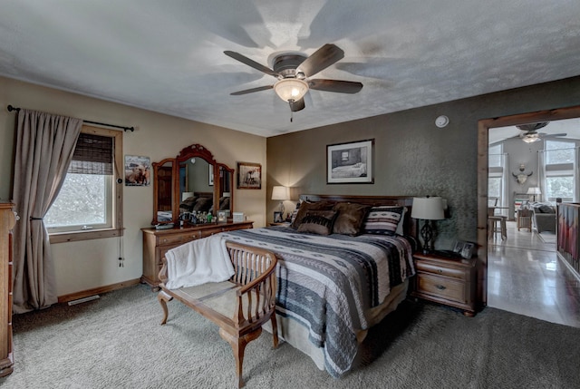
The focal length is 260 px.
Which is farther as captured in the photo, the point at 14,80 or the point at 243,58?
the point at 14,80

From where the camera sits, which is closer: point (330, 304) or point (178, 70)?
point (330, 304)

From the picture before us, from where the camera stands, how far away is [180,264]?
244 centimetres

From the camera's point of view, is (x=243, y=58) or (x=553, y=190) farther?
(x=553, y=190)

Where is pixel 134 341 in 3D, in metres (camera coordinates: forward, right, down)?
(2.19, -1.33, 1.25)

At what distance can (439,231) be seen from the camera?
3303 millimetres

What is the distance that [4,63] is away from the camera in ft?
7.57

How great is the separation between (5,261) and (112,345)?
1.00 meters

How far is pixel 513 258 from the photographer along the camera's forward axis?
463 centimetres

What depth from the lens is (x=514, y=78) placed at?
2555 millimetres

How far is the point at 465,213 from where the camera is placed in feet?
10.2

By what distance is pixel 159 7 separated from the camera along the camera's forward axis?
5.24 feet

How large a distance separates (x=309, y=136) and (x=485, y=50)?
288 centimetres

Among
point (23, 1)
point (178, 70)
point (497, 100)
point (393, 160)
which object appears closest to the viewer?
point (23, 1)

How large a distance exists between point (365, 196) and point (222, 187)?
2447 mm

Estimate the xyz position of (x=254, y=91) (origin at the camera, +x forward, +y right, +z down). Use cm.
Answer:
(235, -33, -95)

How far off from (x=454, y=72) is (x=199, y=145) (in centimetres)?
351

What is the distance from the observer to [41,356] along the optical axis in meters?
1.99

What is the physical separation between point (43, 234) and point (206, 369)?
2368 mm

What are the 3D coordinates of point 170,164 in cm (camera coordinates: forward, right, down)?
(385, -179, -45)

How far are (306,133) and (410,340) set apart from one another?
3519 millimetres

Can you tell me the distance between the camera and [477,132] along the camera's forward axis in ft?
9.93

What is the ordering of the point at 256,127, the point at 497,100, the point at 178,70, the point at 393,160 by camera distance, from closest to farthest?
the point at 178,70, the point at 497,100, the point at 393,160, the point at 256,127
